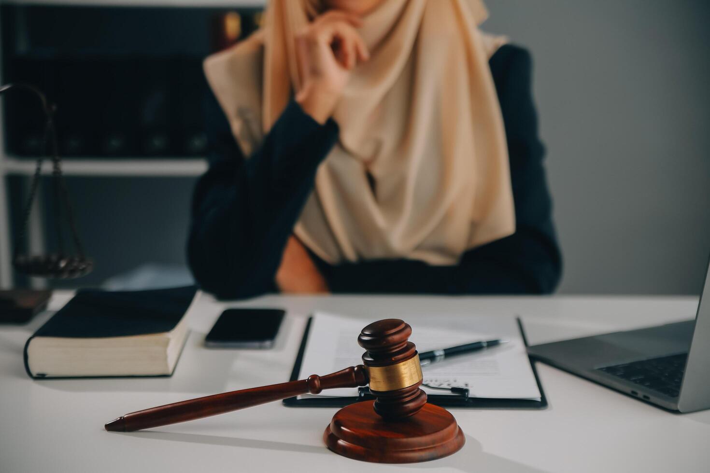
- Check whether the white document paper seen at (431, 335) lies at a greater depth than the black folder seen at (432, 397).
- Yes
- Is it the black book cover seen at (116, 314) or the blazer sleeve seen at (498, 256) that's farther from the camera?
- The blazer sleeve, I'd say.
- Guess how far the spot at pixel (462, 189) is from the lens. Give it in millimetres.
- 1451 millimetres, roughly.
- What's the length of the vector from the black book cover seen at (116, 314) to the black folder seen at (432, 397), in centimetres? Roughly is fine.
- ~32 centimetres
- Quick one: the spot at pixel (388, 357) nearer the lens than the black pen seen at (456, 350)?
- Yes
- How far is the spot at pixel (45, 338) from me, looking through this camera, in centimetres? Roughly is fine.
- It's about 85 centimetres away.
